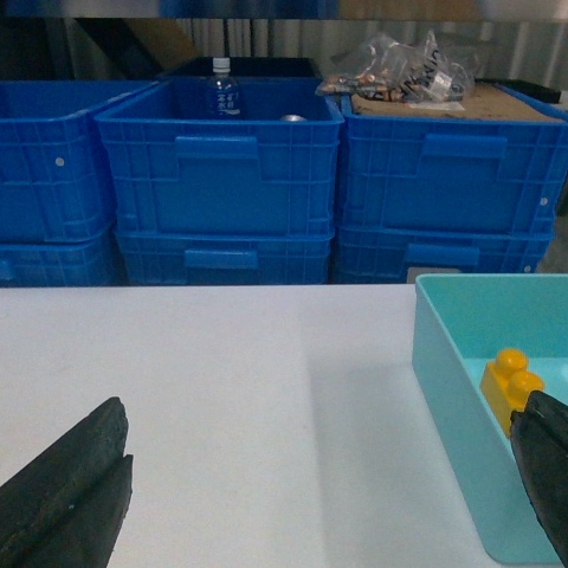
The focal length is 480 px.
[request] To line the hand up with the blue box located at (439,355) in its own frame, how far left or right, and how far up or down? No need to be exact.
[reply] Move the gripper 121 millimeters to the right and 174 millimeters down.
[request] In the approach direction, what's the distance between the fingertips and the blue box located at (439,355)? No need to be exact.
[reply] Roughly 240 millimeters.
